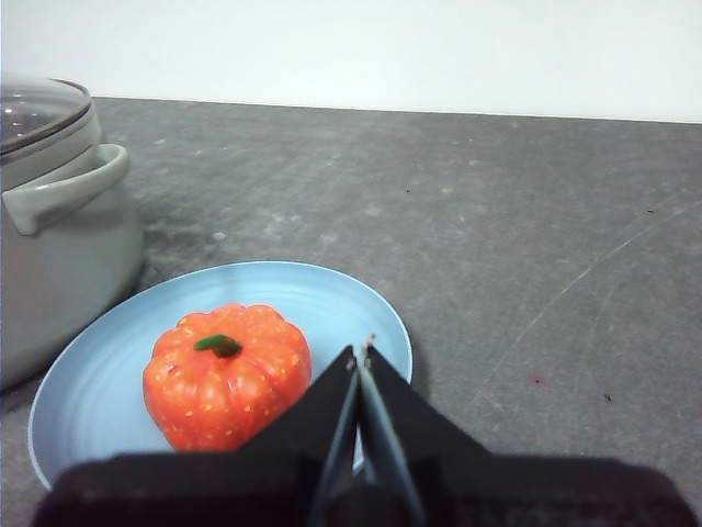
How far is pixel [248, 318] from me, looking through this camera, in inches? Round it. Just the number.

10

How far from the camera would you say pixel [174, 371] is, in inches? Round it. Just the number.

9

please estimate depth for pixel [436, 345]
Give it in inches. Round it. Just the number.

12

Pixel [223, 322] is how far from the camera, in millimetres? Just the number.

252

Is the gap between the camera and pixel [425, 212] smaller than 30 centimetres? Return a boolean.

false

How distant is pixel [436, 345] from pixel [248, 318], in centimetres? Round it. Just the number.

13

